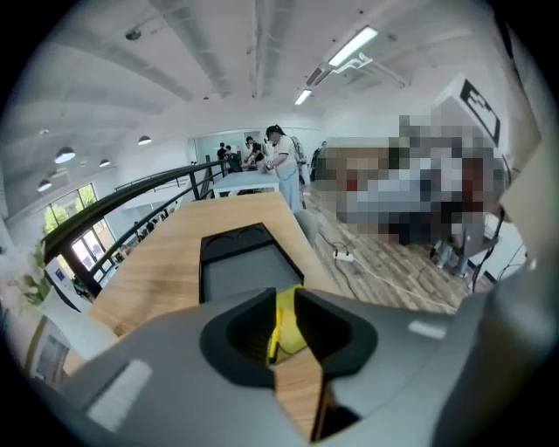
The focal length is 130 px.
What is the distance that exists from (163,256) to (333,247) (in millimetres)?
1664

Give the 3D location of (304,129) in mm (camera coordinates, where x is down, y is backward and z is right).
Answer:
(-4066, -4962, 888)

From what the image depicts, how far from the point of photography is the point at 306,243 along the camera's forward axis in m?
0.465

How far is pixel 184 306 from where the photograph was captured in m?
0.250

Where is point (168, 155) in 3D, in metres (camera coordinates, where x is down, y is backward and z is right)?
(-2.918, -4.218, -4.973)

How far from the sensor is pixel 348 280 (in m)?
1.168

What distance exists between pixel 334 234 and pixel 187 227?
5.909 feet

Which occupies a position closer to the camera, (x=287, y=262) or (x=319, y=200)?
(x=287, y=262)

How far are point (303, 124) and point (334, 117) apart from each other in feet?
4.484

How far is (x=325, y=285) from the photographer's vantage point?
31.2 cm

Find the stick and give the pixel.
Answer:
[275, 327]

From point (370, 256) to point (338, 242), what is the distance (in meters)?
0.455

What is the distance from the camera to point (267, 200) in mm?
874

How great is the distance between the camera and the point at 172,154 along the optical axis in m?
4.276

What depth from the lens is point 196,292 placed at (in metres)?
0.291

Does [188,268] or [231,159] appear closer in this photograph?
[188,268]

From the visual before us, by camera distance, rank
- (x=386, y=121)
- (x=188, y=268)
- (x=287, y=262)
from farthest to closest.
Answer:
(x=386, y=121), (x=188, y=268), (x=287, y=262)

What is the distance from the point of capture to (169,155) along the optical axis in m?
4.237
